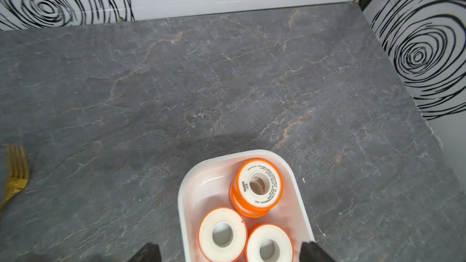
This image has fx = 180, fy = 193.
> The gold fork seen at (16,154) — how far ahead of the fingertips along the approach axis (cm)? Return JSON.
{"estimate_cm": 16.4}
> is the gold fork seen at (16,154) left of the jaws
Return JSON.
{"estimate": true}
